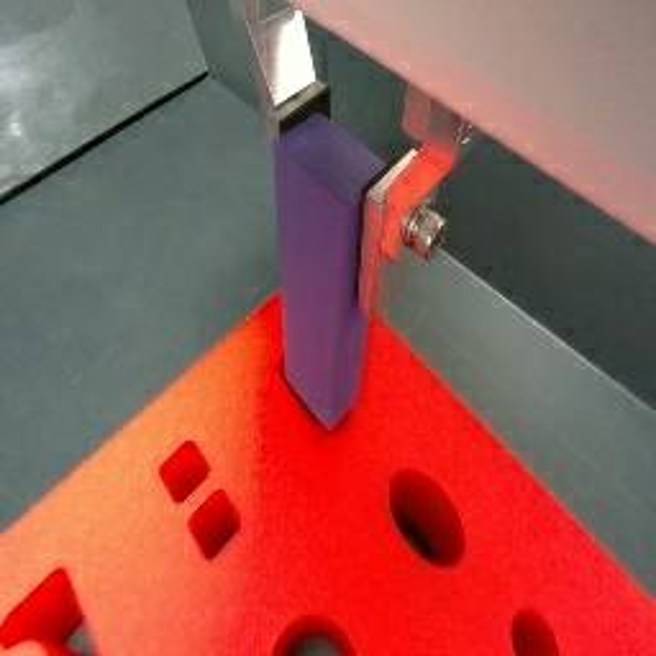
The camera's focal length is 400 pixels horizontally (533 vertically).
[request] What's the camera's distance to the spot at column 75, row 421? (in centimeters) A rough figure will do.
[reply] 25 centimetres
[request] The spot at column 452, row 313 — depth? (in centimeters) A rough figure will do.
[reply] 29 centimetres
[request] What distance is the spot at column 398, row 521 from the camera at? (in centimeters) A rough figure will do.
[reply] 22 centimetres
